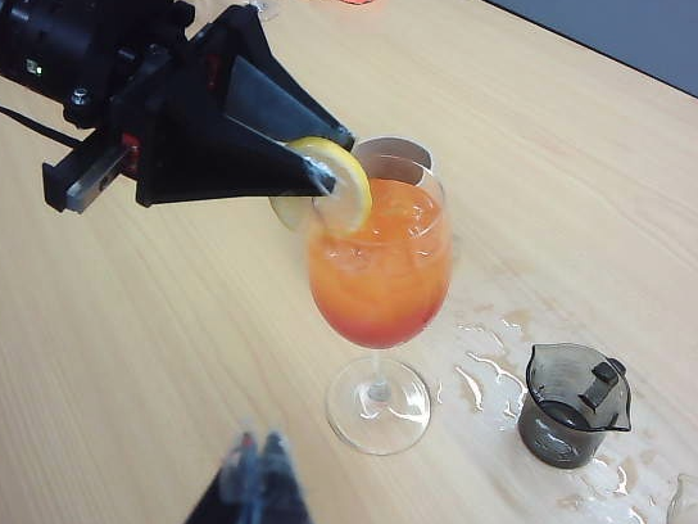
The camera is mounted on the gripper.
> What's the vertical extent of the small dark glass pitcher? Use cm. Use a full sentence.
The small dark glass pitcher rises 6.0cm from the tabletop.
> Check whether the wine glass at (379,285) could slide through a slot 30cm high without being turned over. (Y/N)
Y
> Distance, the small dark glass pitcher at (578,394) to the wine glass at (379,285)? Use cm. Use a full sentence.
The actual distance between the small dark glass pitcher at (578,394) and the wine glass at (379,285) is close to 20.4cm.
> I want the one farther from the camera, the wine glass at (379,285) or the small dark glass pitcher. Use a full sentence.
In terms of distance to the camera, between the wine glass at (379,285) and the small dark glass pitcher the larger belongs to the small dark glass pitcher.
